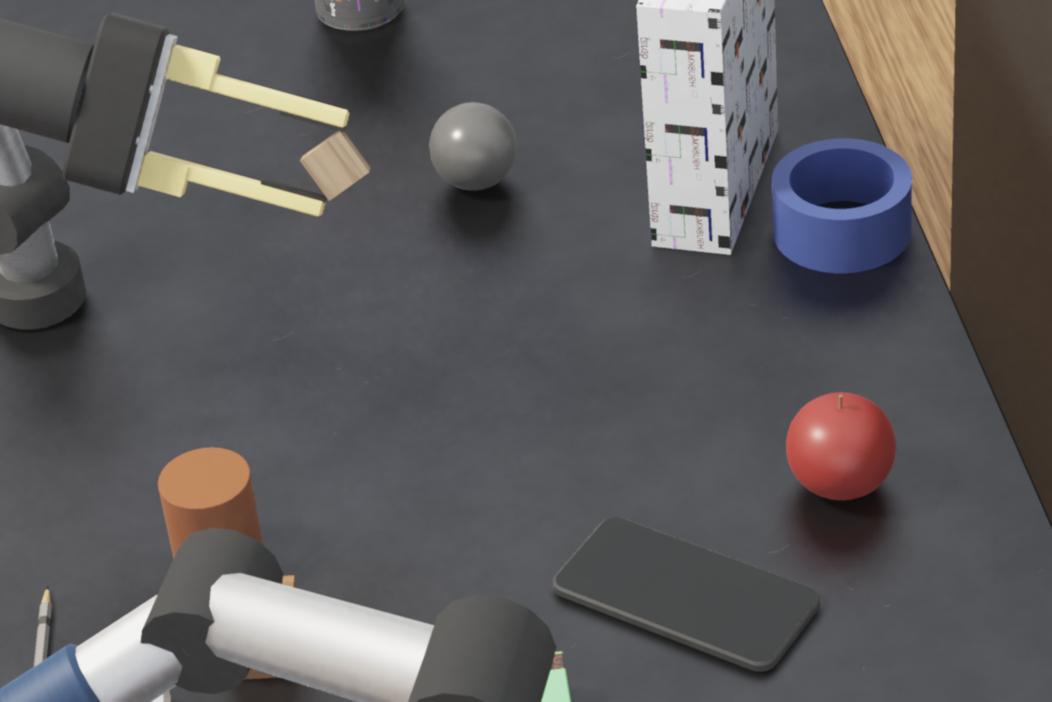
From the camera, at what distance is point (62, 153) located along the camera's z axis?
2251 mm

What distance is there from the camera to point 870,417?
6.006 ft

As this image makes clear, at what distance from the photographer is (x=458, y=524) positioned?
1.87 m

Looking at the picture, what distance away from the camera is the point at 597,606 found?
1795mm

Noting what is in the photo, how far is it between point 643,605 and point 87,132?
18.13 inches

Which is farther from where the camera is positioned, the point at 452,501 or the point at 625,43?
the point at 625,43

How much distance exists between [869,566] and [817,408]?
10.9cm

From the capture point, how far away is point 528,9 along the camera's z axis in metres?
2.36

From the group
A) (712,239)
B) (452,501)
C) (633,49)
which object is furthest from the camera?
(633,49)

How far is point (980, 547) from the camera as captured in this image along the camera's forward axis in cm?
181.7

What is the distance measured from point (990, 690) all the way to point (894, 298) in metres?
0.39

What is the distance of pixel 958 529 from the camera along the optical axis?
6.008 feet

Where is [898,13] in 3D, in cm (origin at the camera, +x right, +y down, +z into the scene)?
(46.4, -42.0, 352.9)

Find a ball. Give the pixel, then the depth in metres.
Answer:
(472, 146), 2.121 metres

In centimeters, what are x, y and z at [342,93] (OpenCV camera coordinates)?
(-14.8, -20.8, 228.7)

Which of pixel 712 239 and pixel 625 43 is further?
pixel 625 43

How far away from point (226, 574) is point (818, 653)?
0.46 meters

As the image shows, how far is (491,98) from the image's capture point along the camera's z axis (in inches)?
89.15

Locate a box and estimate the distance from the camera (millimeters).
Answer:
[706, 115], 2005 millimeters
